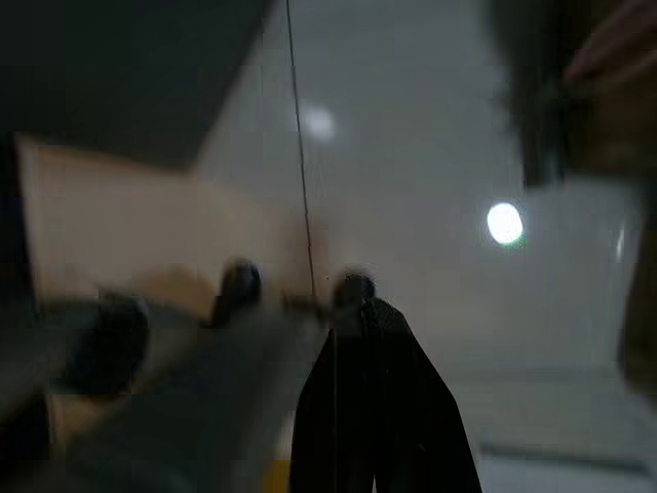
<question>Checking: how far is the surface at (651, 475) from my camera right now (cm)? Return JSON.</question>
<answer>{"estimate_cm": 59.3}</answer>
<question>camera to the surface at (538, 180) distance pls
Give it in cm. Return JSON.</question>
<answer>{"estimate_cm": 63.3}</answer>
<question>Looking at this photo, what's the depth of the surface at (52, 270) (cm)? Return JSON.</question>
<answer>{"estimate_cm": 86.6}</answer>
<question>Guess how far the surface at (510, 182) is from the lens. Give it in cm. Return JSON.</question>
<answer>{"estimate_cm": 64.1}</answer>
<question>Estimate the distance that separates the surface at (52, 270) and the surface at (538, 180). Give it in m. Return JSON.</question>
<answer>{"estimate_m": 0.948}</answer>
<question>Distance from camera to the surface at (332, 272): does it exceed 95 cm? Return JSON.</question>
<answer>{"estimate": false}</answer>
